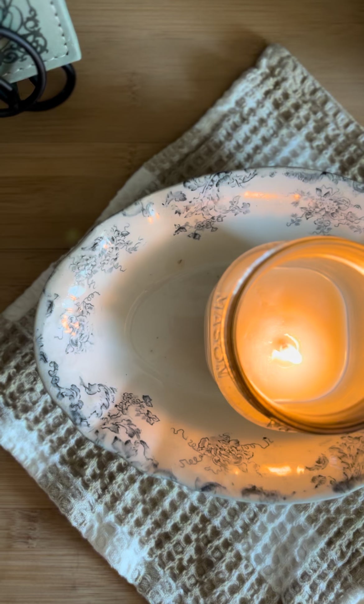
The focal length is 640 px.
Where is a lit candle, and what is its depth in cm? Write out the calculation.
Pixel: (291, 335)
Edges: (289, 267), (294, 401)
Size in pixels = √((294 − 289)² + (401 − 267)²) = 134 px
Actual size ≈ 6.3 cm
Distance from the camera = focal length × actual size ÷ size in pixels = 640 × 6.3 ÷ 134 = 30.1 cm
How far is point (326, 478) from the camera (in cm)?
29.7
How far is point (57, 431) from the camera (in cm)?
34.6
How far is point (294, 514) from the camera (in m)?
0.337
